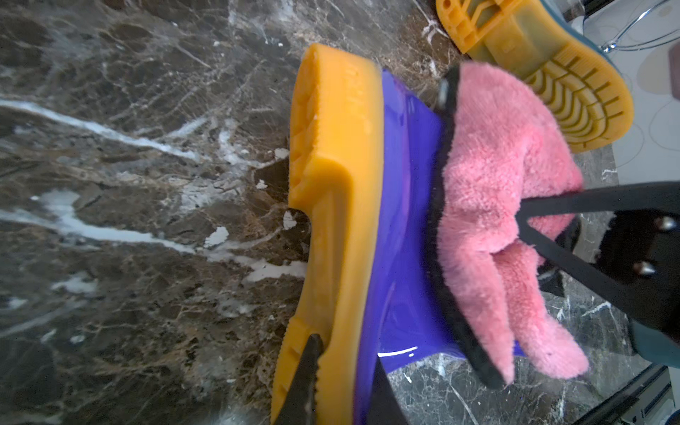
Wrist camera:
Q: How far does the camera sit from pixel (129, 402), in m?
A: I'd say 0.100 m.
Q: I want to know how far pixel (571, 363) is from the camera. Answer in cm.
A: That's 13.3 cm.
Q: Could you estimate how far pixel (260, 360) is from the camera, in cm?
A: Roughly 12.5 cm from the viewpoint.
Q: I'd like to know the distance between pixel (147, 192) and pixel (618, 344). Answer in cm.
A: Close to 59.8 cm.
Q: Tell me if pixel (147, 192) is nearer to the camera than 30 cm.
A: Yes.
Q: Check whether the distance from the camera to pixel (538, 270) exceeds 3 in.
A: Yes.
